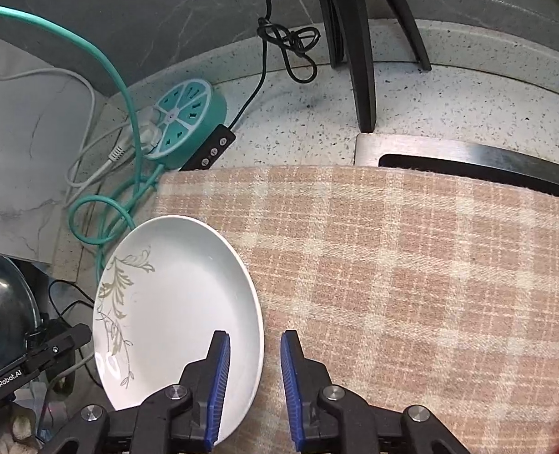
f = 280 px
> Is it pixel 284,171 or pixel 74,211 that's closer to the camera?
pixel 284,171
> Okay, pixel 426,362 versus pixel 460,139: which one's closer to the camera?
pixel 426,362
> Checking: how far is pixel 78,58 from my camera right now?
274 mm
